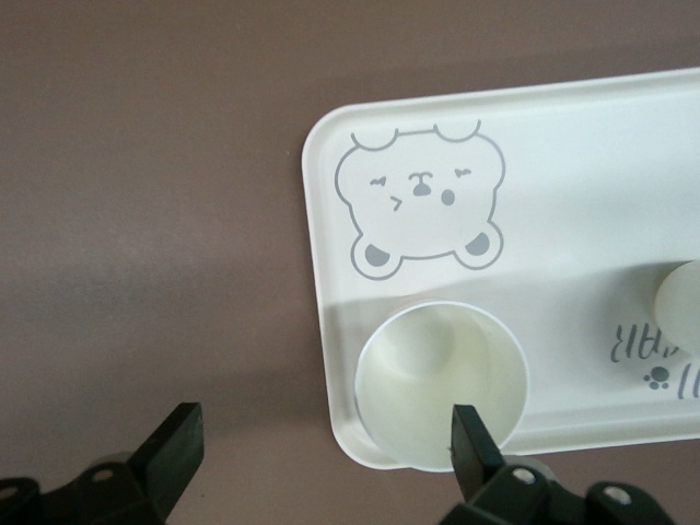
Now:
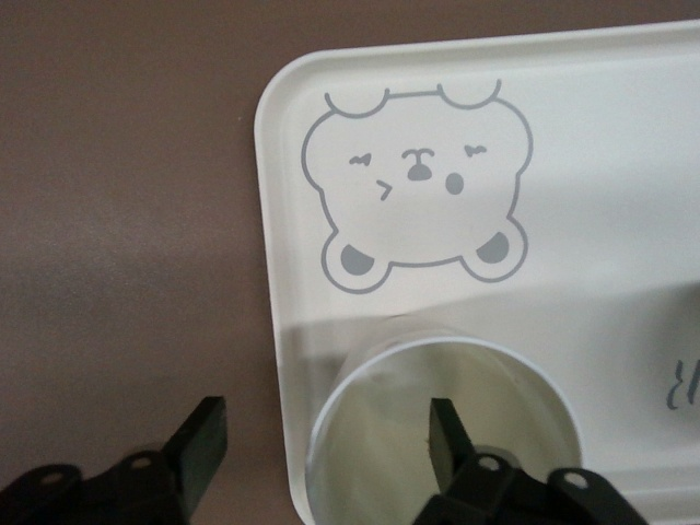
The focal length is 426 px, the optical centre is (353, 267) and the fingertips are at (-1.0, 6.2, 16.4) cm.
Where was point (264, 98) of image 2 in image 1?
[309, 138]
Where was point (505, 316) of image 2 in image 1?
[488, 294]
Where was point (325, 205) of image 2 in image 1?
[353, 215]
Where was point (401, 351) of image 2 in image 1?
[411, 323]
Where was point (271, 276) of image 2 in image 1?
[316, 268]
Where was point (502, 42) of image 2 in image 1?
[480, 94]
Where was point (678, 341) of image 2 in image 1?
[618, 310]
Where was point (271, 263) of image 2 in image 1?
[315, 258]
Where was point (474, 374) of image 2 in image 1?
[464, 339]
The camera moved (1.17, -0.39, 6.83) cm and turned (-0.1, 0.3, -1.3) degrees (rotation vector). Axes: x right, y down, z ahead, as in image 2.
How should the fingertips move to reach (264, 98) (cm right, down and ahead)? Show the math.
Same point in image 1: (309, 138)
Lens distortion: small
With the camera's turn undone = (309, 138) rotated by (0.1, -0.3, 1.3) degrees = (310, 136)
Parallax in x = 310 - 264 = 46 px
Pixels from centre = 310 - 353 = -43 px
Depth = (focal length × move right - pixels from centre × move ahead) / parallax = (426 × 1.17 - (-43) × 6.83) / 46 = (498.42 - (-293.69)) / 46 = 792.11 / 46 = 17.2 cm
Right of the camera = (x - centre x) × depth / focal length = (264 - 353) × 17.2 / 426 = -3.6 cm
Down from the camera = (y - centre y) × depth / focal length = (98 - 267) × 17.2 / 426 = -6.8 cm
Offset = (right, down, depth) - fingertips = (-3.6, -6.8, 17.2) - (-1.0, 6.2, 16.4) = (-2.6, -13.0, 0.8) cm
Is that point where the fingertips would close? no
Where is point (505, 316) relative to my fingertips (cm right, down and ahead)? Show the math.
Same point in image 1: (488, 294)
Lens distortion: small
With the camera's turn undone = (488, 294) rotated by (0.1, -0.3, 1.3) degrees = (485, 296)
Parallax in x = 485 - 505 = -20 px
Pixels from centre = 485 - 353 = 132 px
Depth = (focal length × move right - pixels from centre × move ahead) / parallax = (426 × 1.17 - 132 × 6.83) / (-20) = (498.42 - 901.56) / (-20) = -403.14 / (-20) = 20.2 cm
Right of the camera = (x - centre x) × depth / focal length = (505 - 353) × 20.2 / 426 = 7.2 cm
Down from the camera = (y - centre y) × depth / focal length = (316 - 267) × 20.2 / 426 = 2.3 cm
Offset = (right, down, depth) - fingertips = (7.2, 2.3, 20.2) - (-1.0, 6.2, 16.4) = (8.2, -3.9, 3.8) cm
Is that point where the fingertips would close? no
